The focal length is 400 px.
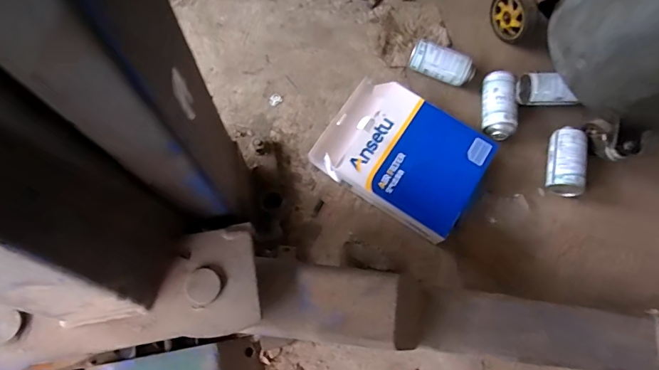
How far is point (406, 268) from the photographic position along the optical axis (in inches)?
29.15

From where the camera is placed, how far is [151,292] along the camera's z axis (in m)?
0.490

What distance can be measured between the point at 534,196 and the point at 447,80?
293 mm

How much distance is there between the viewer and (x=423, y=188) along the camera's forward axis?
0.746m

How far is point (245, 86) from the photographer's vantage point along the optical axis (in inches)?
32.74

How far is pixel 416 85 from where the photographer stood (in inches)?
34.45

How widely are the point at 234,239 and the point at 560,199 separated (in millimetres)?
652

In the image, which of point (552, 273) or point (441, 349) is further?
point (552, 273)

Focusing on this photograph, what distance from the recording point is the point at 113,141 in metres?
0.293

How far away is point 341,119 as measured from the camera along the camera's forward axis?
811mm

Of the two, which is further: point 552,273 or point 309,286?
point 552,273

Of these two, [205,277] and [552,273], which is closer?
[205,277]

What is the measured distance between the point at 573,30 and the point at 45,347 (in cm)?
93.9

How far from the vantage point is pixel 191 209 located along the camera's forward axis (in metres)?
0.465

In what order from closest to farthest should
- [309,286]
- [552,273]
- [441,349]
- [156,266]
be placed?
[156,266], [309,286], [441,349], [552,273]

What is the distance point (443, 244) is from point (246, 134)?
442 millimetres

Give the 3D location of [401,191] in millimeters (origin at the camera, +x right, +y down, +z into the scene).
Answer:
(131, 12, 741)

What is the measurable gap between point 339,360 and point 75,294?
1.500 ft

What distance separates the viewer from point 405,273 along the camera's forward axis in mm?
732

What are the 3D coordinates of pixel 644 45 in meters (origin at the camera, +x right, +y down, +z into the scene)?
(0.483, -0.213, 0.618)

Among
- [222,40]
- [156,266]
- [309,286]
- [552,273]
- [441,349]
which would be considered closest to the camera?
[156,266]

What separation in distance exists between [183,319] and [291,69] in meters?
0.561

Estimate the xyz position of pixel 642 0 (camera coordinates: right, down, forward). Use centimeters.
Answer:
(46.2, -27.2, 59.4)
